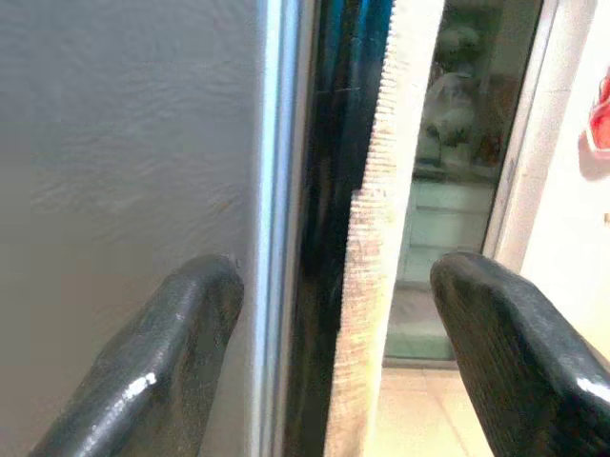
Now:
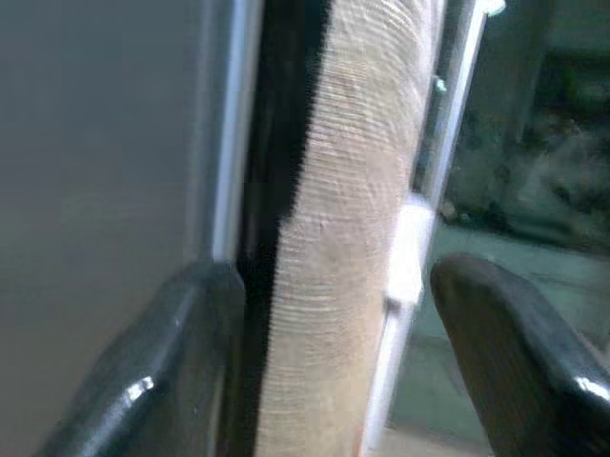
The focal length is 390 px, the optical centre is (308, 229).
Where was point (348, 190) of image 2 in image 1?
moved
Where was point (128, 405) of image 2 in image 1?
on the gripper
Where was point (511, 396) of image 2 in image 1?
on the gripper
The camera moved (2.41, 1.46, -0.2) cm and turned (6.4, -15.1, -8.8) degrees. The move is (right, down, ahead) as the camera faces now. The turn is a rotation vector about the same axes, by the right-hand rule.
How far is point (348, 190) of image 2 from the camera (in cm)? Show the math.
Match in image 1: it moved, so can't triangulate
Estimated depth ≈ 9.2 cm
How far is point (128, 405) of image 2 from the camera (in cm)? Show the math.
Match in image 1: it moves with the camera, so can't triangulate
Estimated depth ≈ 5.2 cm
